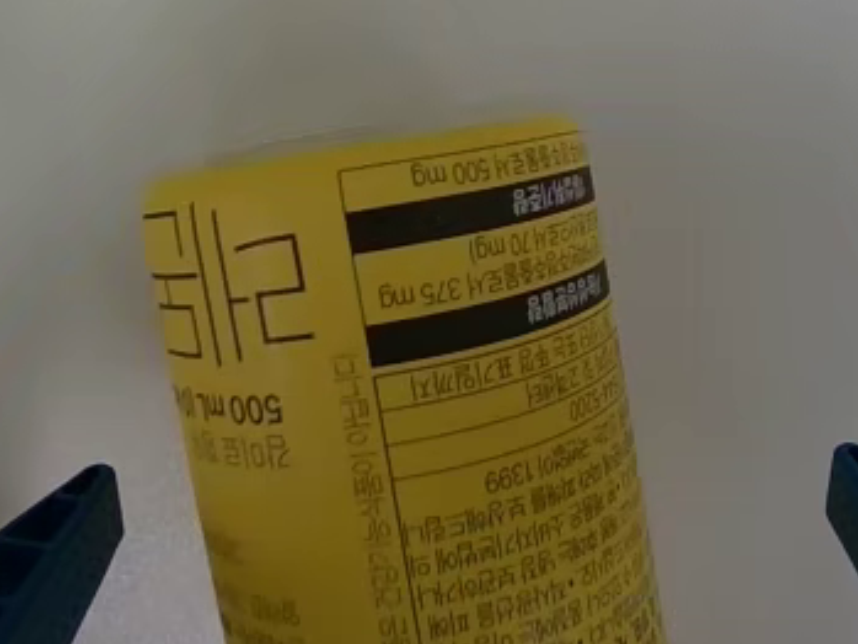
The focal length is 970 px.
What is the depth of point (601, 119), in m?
0.176
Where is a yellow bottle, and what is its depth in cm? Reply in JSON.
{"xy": [411, 451], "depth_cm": 11.2}
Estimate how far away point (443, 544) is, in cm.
11.4
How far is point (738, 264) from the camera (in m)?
0.179
